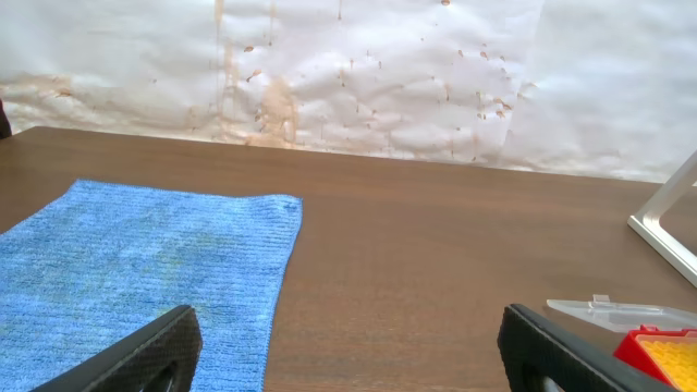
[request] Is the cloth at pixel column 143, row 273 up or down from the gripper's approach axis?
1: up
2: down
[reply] 2
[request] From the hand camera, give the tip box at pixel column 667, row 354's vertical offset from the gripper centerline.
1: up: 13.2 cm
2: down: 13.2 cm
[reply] 2
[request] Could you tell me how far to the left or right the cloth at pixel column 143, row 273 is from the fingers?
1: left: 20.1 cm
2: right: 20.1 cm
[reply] 1
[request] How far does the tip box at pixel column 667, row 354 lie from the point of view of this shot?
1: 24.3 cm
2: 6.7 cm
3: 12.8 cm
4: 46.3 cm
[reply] 1
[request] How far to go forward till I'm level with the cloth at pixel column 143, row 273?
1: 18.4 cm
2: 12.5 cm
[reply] 1
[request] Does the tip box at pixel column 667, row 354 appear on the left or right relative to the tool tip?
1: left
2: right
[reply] 2
